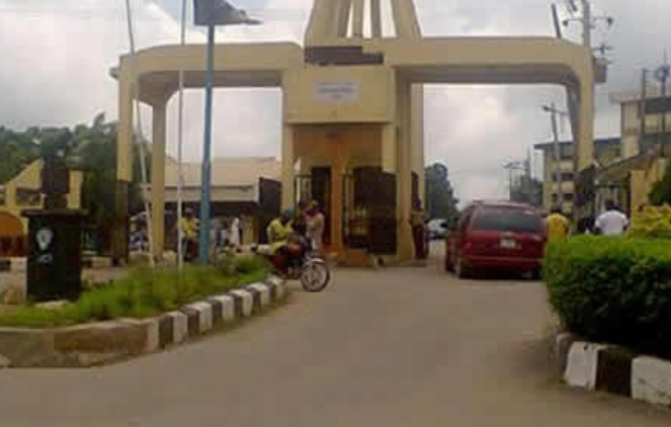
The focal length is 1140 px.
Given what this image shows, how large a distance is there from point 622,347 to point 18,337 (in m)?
5.84

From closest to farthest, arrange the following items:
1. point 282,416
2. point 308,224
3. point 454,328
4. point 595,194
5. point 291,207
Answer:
1. point 282,416
2. point 454,328
3. point 308,224
4. point 291,207
5. point 595,194

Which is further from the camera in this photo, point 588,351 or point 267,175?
point 267,175

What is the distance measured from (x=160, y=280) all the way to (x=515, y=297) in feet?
20.5

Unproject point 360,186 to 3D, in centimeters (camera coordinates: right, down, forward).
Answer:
(63, -67, 2844)

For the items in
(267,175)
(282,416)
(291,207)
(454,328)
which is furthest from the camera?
(267,175)

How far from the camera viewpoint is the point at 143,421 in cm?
813

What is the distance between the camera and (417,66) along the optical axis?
2959 centimetres

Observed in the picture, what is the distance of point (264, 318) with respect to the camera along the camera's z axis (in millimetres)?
14758

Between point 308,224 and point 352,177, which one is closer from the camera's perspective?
point 308,224

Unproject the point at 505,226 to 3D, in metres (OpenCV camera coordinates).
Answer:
(3.44, 0.26, 22.97)

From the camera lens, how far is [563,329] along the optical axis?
412 inches

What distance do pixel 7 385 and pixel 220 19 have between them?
10066 millimetres

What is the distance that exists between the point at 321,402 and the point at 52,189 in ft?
25.3

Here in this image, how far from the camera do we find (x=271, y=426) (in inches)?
311

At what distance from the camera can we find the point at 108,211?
32656 mm

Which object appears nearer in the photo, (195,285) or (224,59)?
(195,285)

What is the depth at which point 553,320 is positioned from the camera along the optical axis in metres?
13.0

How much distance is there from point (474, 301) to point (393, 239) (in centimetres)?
1205

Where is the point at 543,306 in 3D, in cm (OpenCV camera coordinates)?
(293, 130, 1598)

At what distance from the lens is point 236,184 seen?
170 ft

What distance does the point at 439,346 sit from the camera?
1180 cm

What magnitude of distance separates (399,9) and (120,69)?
28.9ft
